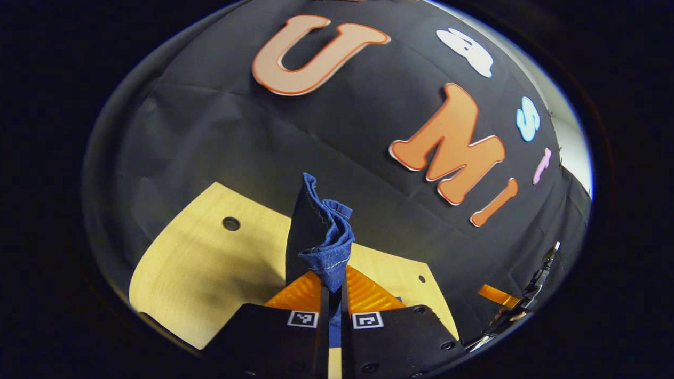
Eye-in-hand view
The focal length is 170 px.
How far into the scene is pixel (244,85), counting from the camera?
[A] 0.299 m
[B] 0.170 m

[A]

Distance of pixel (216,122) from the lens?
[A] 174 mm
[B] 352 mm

[B]

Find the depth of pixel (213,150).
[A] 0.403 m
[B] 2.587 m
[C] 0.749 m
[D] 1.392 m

[A]

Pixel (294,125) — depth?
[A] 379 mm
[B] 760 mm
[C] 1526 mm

[A]

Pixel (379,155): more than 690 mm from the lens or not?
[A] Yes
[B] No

[B]

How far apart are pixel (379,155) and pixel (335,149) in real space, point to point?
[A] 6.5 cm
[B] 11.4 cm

[B]

